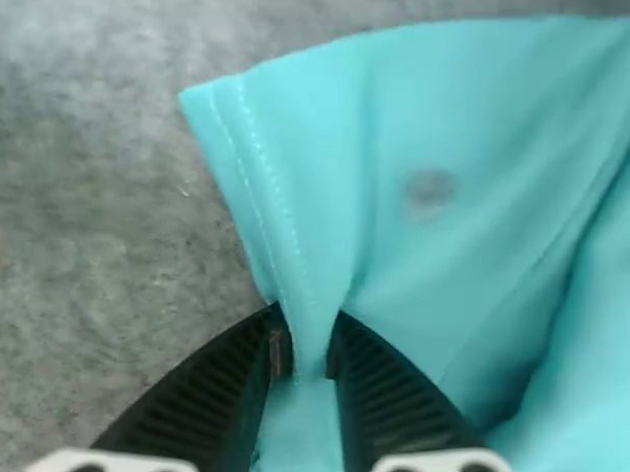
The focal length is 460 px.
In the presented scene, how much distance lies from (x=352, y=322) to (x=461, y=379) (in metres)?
0.041

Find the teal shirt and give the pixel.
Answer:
(451, 198)

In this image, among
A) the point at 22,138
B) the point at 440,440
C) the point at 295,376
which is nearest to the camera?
the point at 440,440

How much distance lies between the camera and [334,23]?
101 millimetres

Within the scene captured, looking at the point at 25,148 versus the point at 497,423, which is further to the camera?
the point at 497,423

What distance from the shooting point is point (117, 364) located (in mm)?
130

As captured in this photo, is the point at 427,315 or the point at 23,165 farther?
the point at 427,315

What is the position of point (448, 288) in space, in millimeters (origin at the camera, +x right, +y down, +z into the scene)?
(37, 15, 129)

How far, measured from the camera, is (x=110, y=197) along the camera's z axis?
0.114m

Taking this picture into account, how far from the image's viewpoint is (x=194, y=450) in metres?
0.081

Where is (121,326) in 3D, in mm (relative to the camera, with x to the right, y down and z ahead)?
(-52, 24, 125)

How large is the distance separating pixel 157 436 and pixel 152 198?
54mm

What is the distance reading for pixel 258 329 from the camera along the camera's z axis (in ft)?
0.395

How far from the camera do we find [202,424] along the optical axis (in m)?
0.087

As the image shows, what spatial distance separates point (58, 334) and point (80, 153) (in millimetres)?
52

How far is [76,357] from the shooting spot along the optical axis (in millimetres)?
129

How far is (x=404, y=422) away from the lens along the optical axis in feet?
0.290

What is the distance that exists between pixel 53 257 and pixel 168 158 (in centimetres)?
4.1
